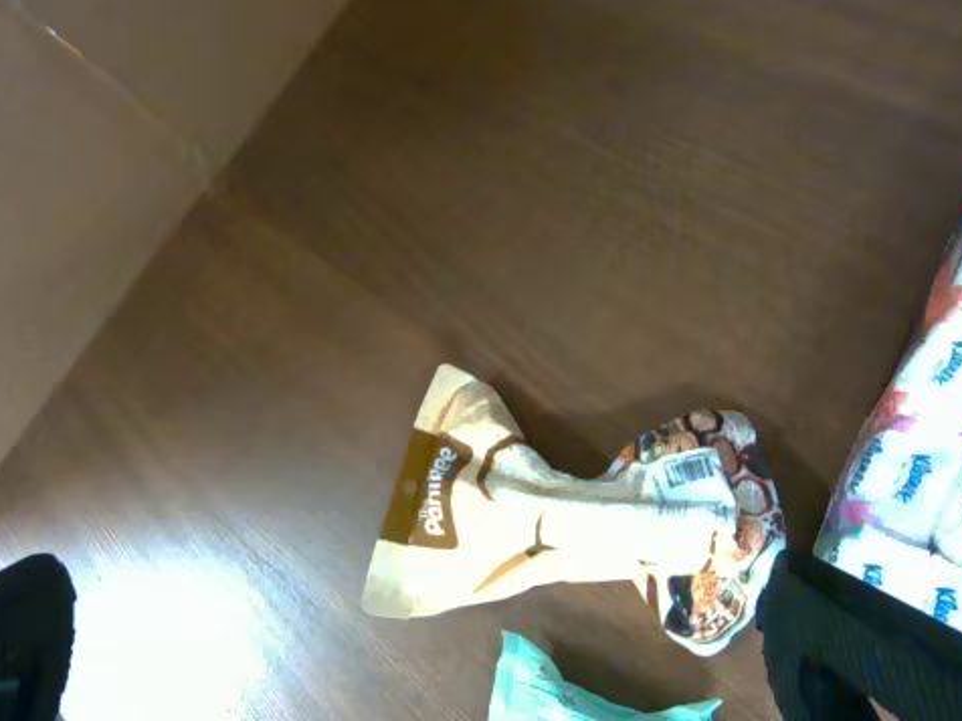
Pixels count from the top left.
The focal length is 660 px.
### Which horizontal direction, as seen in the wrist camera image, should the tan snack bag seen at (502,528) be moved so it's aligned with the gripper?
left

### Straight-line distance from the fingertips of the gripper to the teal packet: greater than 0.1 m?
yes

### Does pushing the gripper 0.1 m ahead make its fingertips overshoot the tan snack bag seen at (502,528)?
no

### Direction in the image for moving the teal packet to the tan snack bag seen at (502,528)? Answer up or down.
up

